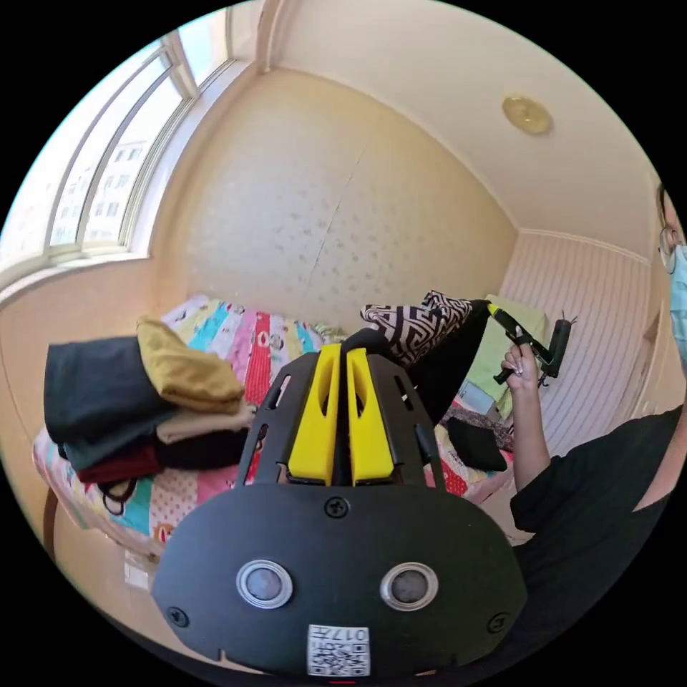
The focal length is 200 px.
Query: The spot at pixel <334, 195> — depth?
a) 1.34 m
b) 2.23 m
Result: a
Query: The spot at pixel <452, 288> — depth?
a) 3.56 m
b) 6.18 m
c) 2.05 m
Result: c
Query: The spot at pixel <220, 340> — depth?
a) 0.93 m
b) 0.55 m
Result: a
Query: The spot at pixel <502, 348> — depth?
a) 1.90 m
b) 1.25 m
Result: a
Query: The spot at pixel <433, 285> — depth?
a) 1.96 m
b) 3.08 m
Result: a
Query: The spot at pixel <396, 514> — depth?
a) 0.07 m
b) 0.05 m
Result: b
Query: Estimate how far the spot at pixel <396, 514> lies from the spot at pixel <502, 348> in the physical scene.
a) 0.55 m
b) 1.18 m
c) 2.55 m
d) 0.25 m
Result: c
